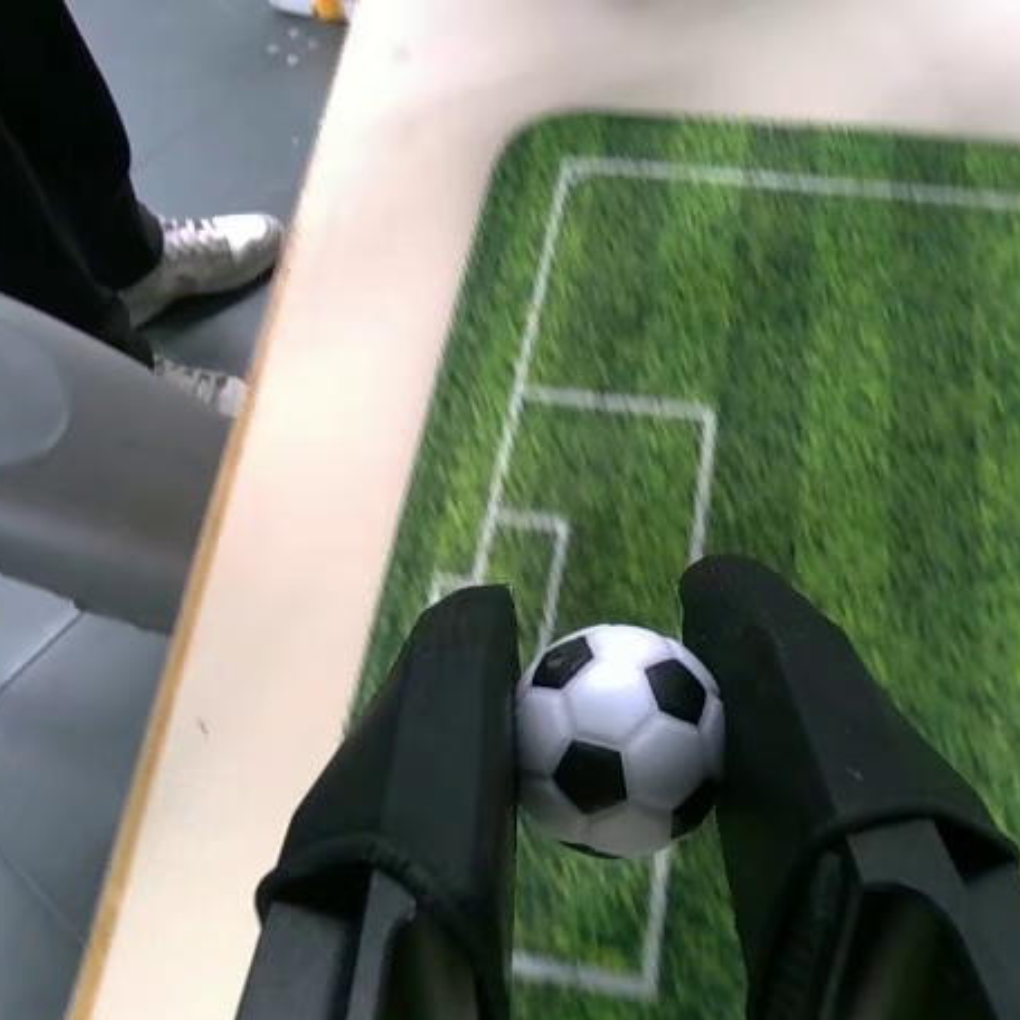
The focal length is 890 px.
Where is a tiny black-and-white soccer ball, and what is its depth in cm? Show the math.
Pixel: (618, 739)
Opposite edges: (620, 625), (620, 857)
Size in the image = 857 − 625 = 232 px
Real size ≈ 2.1 cm
Depth = focal length × real size ÷ size in the image = 890 × 2.1 ÷ 232 = 8.1 cm
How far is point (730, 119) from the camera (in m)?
0.177
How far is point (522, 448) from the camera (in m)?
0.149
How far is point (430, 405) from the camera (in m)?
0.153
